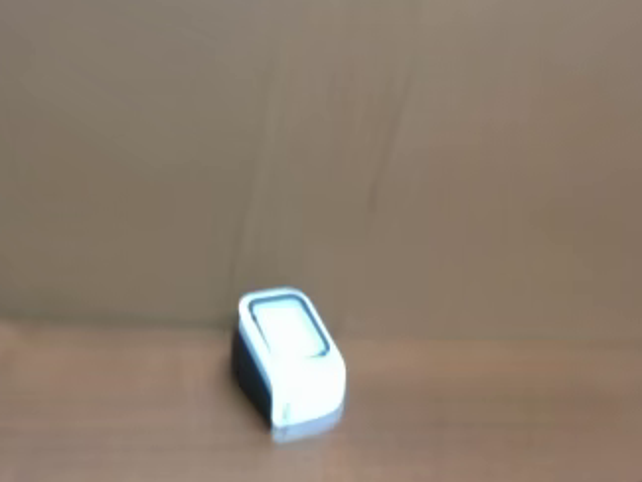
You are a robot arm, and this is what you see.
[request] What's the distance from my viewpoint to pixel [12, 348]? I need it in millimetres. Answer in JSON.
[reply] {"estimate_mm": 651}
[request] What distance separates pixel [12, 348] from pixel [407, 330]? I need it in millimetres. Answer in JSON.
[reply] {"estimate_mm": 476}
[request] Pixel [522, 455] is how far from the camera? I need it in millimetres. Answer in JSON.
[reply] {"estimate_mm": 684}
[request] Along the viewing direction, how far away is pixel [74, 91]? I need it in millimetres. Answer in JSON.
[reply] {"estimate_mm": 611}
[request] Tell me how far into the scene pixel [508, 182] sits, measured from the camera. I need it in millimetres. Answer in JSON.
[reply] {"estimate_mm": 773}
